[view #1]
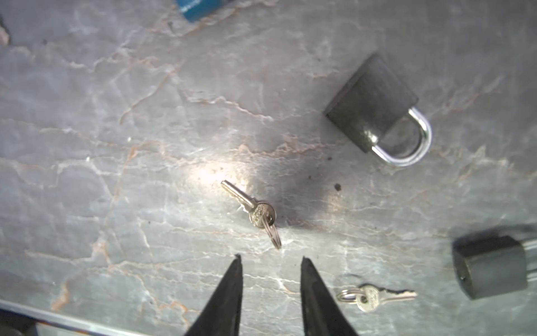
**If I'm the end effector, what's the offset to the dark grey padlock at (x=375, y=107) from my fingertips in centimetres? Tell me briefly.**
It's 4.8 centimetres to the right, 7.0 centimetres up and 2.4 centimetres forward.

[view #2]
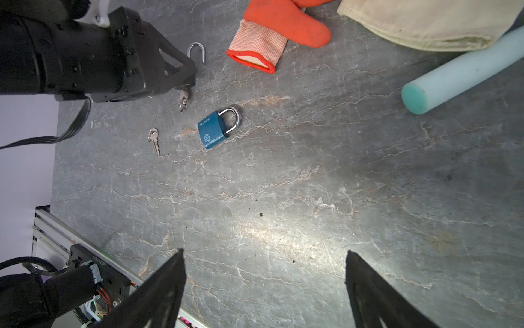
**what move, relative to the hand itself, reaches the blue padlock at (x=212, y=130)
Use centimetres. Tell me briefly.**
6.6 centimetres to the left, 1.0 centimetres up and 16.8 centimetres forward, gripper frame.

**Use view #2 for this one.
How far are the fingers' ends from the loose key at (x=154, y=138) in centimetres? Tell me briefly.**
About 29.4 centimetres from the loose key at (x=154, y=138).

